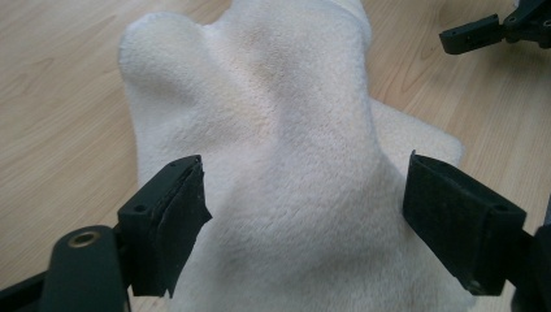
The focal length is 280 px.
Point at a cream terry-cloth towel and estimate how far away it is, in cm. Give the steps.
Pixel: (246, 85)
Edges: (140, 169), (460, 147)
Size in the image = √((460 - 140)² + (169 - 147)²) = 321 px
Physical size ≈ 19.3 cm
Depth = focal length × physical size / size in the image = 280 × 19.3 / 321 = 16.8 cm
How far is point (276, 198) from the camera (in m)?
0.124
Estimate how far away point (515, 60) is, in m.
0.278
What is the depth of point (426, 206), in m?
0.087
